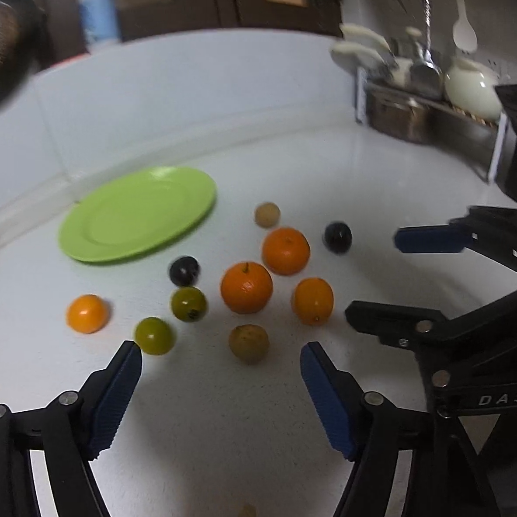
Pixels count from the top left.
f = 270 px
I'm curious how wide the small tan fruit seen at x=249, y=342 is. 1.0 inches
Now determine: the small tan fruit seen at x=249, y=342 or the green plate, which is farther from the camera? the green plate
